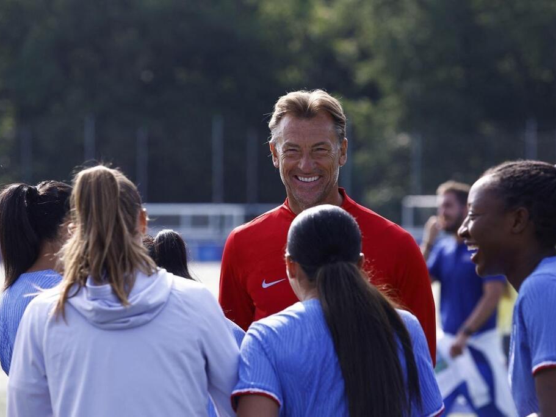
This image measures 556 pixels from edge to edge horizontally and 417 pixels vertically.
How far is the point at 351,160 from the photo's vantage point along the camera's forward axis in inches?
2194

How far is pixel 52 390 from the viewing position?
5.76 m

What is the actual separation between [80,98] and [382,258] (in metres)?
69.2

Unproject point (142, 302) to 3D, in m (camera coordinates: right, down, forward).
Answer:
(-0.39, 0.27, 5.66)

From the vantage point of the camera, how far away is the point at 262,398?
18.4ft

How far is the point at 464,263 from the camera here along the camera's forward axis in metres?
14.8

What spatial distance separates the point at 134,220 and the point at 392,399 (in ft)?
3.21

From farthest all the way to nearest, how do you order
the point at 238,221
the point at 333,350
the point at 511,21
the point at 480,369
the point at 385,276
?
the point at 511,21
the point at 238,221
the point at 480,369
the point at 385,276
the point at 333,350

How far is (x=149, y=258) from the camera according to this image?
5.93 metres

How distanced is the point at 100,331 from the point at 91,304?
0.31 ft

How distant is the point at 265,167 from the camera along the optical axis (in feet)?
198

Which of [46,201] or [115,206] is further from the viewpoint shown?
[46,201]

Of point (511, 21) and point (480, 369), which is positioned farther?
point (511, 21)

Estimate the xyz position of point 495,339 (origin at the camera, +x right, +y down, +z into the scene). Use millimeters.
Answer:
(1650, 997, 14866)

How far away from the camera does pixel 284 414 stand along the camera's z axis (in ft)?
18.9

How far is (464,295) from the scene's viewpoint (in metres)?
14.9

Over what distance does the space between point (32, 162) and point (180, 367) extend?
56.3 metres

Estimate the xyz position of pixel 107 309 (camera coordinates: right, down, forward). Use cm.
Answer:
(-48, 29, 558)

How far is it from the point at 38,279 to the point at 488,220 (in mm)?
1923

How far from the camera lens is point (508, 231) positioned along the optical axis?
609 centimetres

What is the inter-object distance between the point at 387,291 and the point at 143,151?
54.9 meters

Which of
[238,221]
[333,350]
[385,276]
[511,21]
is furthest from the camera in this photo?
[511,21]

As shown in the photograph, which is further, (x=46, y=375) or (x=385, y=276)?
(x=385, y=276)
